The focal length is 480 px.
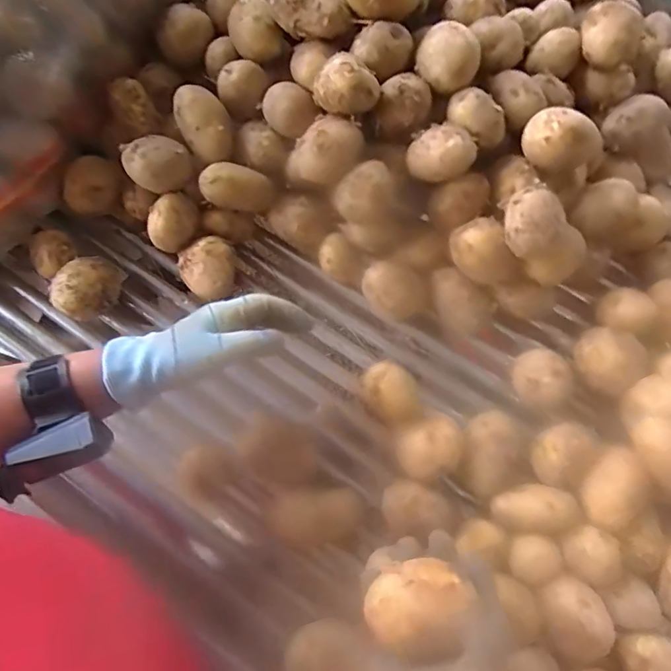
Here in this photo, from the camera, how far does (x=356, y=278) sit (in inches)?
22.11

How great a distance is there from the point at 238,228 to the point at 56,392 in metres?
0.268

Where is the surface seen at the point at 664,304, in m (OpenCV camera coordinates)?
(0.361, -0.035, 0.531)

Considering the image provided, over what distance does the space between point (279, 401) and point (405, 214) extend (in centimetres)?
24.8

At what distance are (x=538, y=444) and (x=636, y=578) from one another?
14.3 centimetres

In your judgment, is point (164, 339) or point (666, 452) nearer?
point (164, 339)

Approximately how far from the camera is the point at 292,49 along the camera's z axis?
21.96 inches

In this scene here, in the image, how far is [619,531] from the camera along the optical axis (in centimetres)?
45.2

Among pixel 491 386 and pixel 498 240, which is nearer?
pixel 498 240

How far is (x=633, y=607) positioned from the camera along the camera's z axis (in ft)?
1.460

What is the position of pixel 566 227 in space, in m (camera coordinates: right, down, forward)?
(0.225, -0.105, 0.472)

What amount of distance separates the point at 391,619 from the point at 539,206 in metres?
0.373

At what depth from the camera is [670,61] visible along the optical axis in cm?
59.7

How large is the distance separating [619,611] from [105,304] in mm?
596

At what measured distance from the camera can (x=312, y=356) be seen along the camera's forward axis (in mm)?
559

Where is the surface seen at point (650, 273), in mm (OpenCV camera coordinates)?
(371, -73, 569)

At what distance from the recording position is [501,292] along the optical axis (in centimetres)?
52.3

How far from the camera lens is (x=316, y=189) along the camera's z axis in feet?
1.724

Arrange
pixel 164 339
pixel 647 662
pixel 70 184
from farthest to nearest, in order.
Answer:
pixel 70 184 > pixel 647 662 > pixel 164 339

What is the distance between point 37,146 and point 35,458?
0.345 metres

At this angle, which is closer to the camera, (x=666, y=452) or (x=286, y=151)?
(x=666, y=452)

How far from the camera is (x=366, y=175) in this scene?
475 mm

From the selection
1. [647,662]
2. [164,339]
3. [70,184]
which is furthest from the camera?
[70,184]
